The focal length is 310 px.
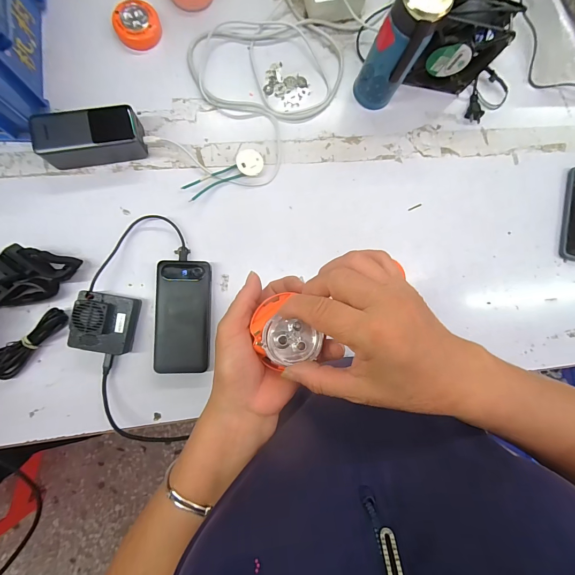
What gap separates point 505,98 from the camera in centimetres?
53.0

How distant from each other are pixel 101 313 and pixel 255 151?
316 millimetres

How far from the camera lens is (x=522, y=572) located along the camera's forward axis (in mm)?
150

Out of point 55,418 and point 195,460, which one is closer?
point 195,460

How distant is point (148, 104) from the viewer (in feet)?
1.543

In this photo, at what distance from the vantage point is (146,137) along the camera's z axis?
444 mm

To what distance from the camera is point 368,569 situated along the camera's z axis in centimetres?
16.9

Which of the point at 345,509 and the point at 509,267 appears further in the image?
the point at 509,267

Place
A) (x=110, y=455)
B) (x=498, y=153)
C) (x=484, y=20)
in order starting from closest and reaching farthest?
1. (x=484, y=20)
2. (x=498, y=153)
3. (x=110, y=455)

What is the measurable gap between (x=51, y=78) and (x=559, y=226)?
2.778 ft

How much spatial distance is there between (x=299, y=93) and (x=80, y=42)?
341 millimetres

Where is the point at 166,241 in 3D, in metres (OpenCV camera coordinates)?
(-0.178, -0.068, 0.455)

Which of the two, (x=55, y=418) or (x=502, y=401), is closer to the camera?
(x=502, y=401)

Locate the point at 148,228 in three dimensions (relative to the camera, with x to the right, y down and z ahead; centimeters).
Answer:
(-20.5, -8.7, 45.3)

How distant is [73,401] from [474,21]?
2.518 feet

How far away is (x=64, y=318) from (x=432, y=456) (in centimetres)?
46.1

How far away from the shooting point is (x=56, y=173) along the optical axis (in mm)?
457

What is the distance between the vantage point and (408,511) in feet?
0.624

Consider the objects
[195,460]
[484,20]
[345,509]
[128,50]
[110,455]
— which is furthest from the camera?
[110,455]

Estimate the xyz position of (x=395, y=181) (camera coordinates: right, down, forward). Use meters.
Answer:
(0.178, -0.176, 0.510)

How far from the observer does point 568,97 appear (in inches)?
21.56

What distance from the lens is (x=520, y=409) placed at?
0.205 metres

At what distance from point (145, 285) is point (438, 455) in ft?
1.356
